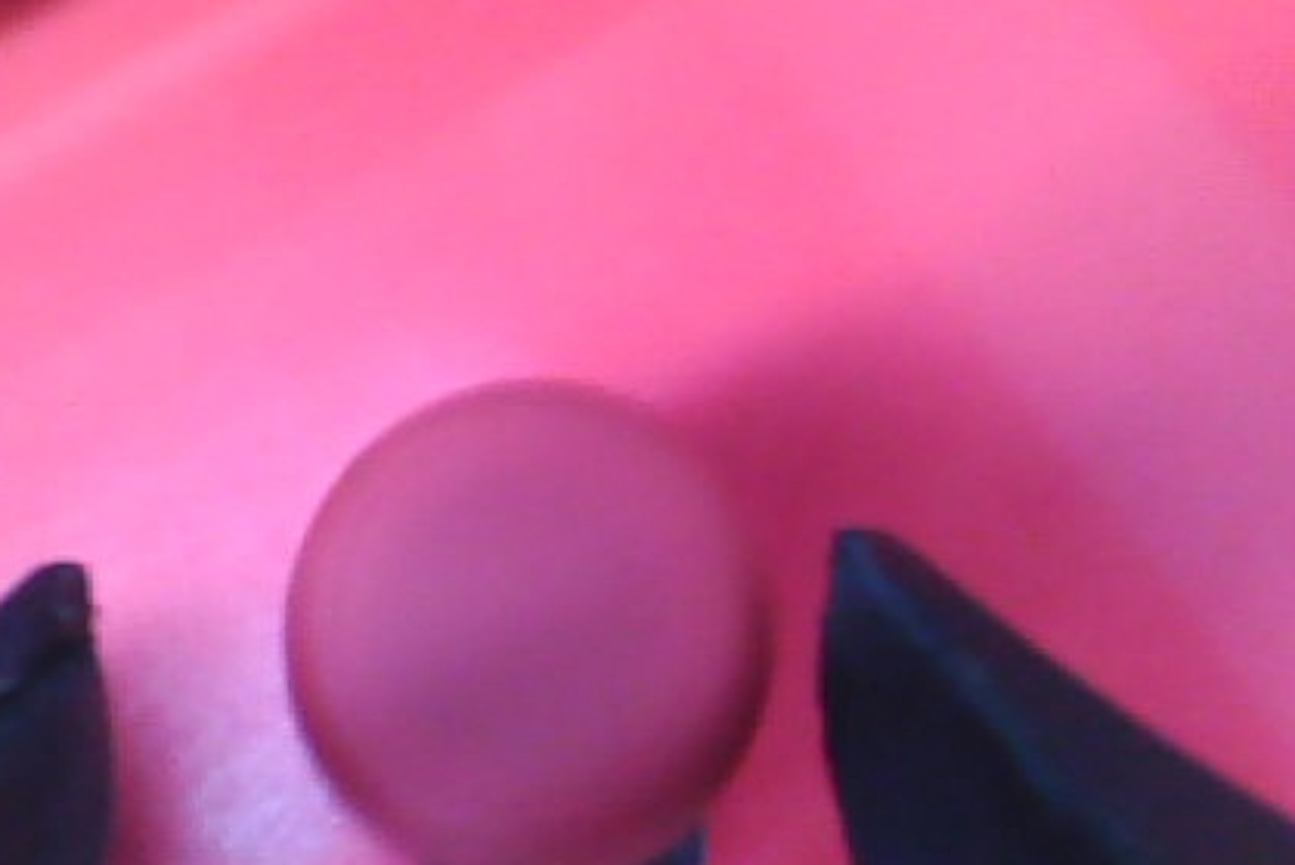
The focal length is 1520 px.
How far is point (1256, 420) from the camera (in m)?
0.190
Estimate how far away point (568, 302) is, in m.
0.208
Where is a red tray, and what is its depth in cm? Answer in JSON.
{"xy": [766, 66], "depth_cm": 21.5}
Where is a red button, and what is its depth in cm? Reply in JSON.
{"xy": [528, 627], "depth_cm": 12.0}
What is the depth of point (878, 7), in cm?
21.6
